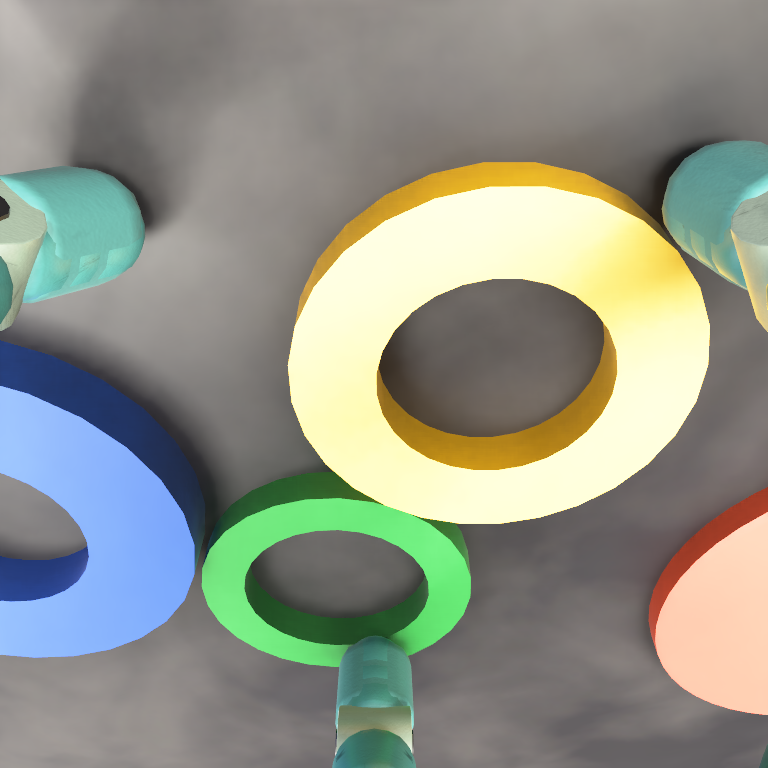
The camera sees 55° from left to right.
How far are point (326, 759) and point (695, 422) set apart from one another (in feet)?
0.55

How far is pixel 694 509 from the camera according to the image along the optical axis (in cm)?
17.0

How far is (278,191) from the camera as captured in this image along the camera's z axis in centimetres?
12.3

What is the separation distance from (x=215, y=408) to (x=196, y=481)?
0.070 feet

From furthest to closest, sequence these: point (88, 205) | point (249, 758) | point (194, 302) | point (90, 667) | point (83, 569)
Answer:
1. point (249, 758)
2. point (90, 667)
3. point (83, 569)
4. point (194, 302)
5. point (88, 205)

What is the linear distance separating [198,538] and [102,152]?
8.5 cm

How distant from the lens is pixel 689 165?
0.365ft

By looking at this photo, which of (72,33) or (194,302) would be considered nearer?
(72,33)

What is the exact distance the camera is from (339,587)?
187mm

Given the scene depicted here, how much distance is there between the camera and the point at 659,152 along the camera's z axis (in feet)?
0.39

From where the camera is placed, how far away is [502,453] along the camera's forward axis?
0.15 m

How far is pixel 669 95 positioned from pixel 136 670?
0.20m

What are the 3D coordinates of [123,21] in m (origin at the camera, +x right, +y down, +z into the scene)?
(-0.038, -0.053, 0.107)

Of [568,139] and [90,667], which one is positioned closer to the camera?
[568,139]

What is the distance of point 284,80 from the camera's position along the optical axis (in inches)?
4.41

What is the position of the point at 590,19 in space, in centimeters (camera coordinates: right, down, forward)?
(3.0, -5.3, 10.7)

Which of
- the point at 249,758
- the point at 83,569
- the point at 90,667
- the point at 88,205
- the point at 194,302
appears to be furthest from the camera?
the point at 249,758

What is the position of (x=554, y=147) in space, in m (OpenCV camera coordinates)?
(0.027, -0.038, 0.118)

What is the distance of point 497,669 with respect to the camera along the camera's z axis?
0.688 feet

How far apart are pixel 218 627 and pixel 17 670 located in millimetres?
64

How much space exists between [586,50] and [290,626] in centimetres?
14.7

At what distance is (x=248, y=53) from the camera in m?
0.11

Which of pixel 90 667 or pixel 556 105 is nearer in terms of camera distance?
pixel 556 105
